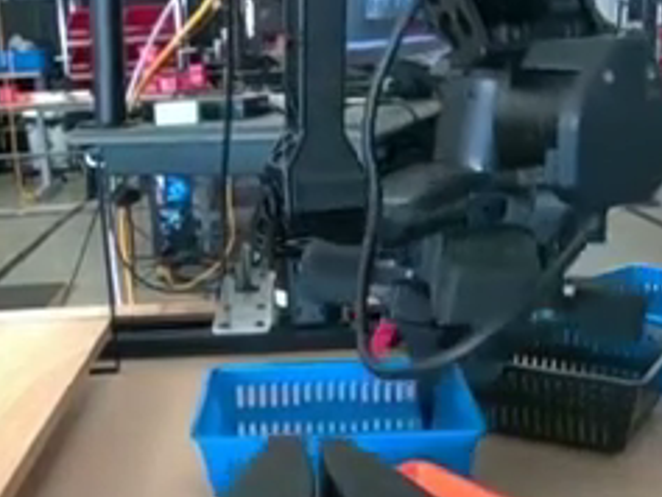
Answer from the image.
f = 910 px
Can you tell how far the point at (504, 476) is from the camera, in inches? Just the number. 21.7
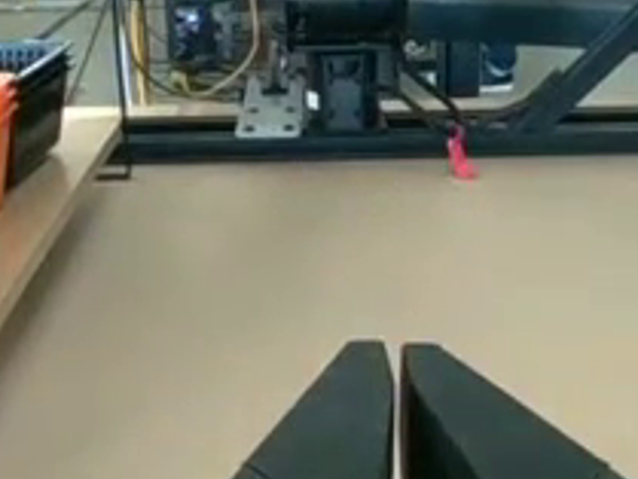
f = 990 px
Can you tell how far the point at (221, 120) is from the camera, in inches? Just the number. 30.0
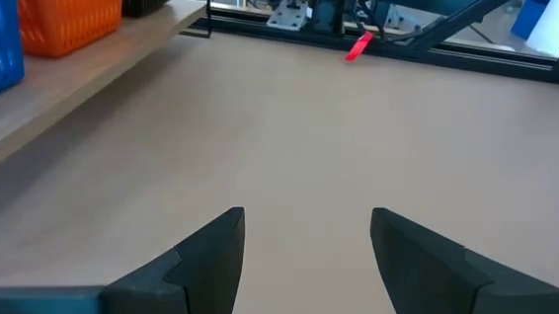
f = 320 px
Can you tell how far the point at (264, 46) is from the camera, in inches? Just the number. 20.0
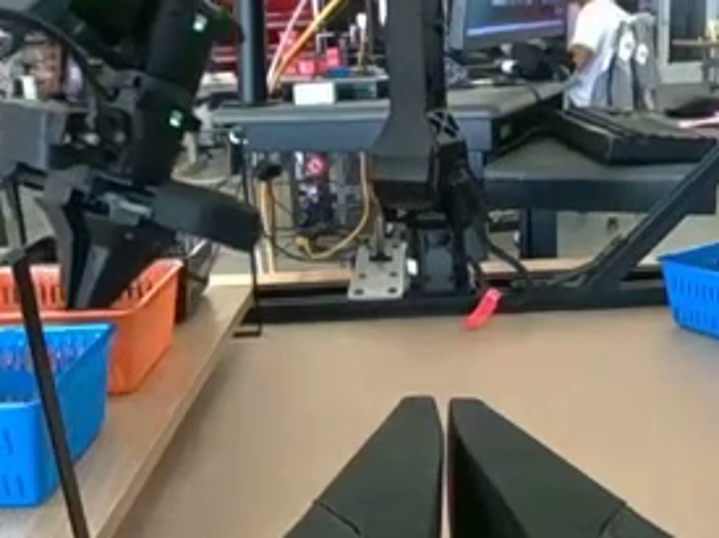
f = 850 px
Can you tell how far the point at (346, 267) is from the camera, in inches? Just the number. 31.5
